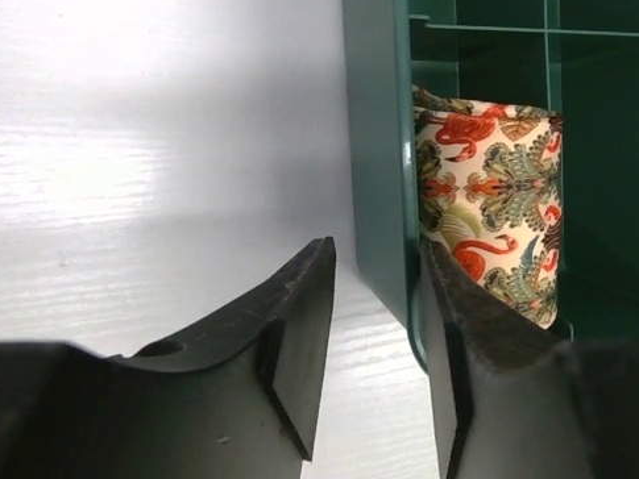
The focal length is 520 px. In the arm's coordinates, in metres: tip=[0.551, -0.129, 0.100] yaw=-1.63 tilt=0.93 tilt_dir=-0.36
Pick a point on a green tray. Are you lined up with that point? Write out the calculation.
Green tray: pixel (634, 0)
Going straight down, the gripper lands at: (315, 226)
Offset right in the image: about 0.126 m
Offset up in the image: about 0.095 m
Image right, in the arm's axes = (cos(yaw), sin(yaw)) = (cos(-1.63), sin(-1.63)) = (-0.059, -0.998)
Image up, in the arm's axes = (-sin(yaw), cos(yaw)) = (0.998, -0.059)
Move = offset right * image right + offset up * image up = 0.126 * (-0.059, -0.998) + 0.095 * (0.998, -0.059) = (0.087, -0.131) m
Target = tip + move = (0.551, -0.129) + (0.087, -0.131) = (0.638, -0.260) m
Length of the move = sqrt(0.087^2 + (-0.131)^2) = 0.157 m
Lined up (within 0.02 m)? 0.157 >= 0.02, so no
